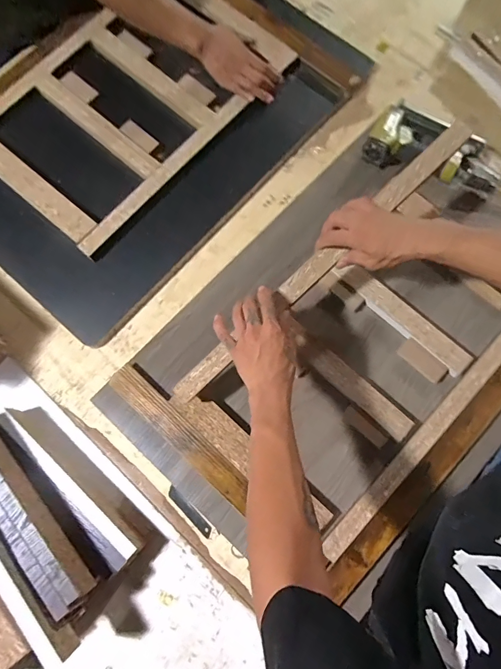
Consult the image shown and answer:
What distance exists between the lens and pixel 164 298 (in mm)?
713

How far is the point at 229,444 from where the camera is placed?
0.59m

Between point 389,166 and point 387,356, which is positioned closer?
point 387,356

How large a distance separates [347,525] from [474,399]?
0.28 meters

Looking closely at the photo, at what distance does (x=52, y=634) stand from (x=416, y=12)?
1.29m

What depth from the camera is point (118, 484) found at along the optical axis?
0.61 meters

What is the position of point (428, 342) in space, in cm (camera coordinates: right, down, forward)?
(29.6, 1.7, 61.0)

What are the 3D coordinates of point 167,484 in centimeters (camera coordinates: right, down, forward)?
(-13.4, 25.1, 60.8)

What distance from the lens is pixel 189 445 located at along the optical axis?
597 mm

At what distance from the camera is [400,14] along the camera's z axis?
87.1 cm

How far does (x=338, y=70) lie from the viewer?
807 mm

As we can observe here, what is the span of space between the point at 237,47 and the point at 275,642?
897mm

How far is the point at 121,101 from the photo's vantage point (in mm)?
799

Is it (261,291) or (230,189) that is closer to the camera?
(261,291)

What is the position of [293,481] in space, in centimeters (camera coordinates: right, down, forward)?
(4.6, 15.7, 38.2)

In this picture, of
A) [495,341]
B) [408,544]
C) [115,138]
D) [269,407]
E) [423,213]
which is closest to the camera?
[269,407]

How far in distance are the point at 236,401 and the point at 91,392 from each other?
254 mm

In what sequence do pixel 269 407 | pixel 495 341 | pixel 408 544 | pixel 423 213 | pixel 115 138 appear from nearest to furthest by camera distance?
pixel 269 407 < pixel 408 544 < pixel 495 341 < pixel 423 213 < pixel 115 138

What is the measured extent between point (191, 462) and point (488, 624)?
46.5cm

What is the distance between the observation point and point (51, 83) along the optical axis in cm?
82.5

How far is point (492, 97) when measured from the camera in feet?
2.62

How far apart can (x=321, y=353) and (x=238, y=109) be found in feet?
1.65

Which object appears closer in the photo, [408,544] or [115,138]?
[408,544]
